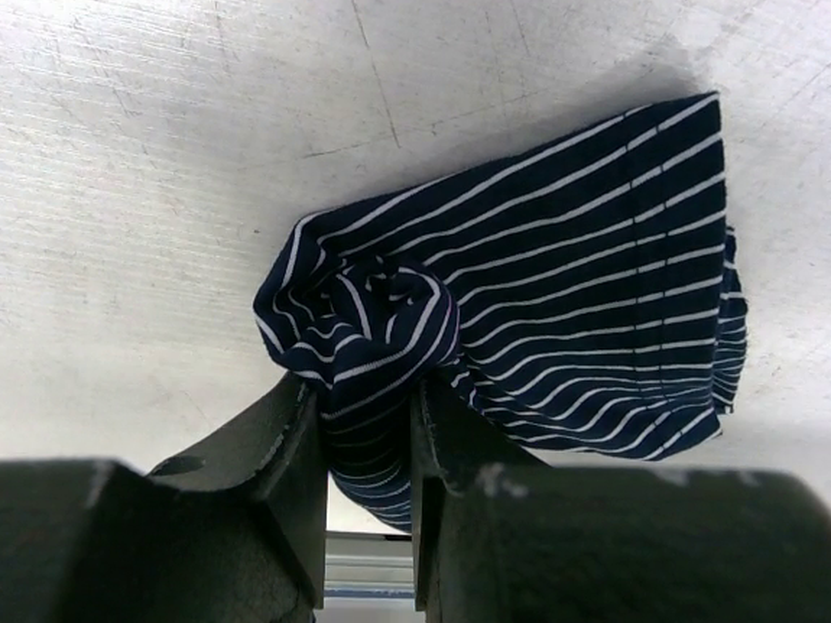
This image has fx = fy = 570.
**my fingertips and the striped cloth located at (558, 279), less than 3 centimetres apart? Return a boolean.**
false

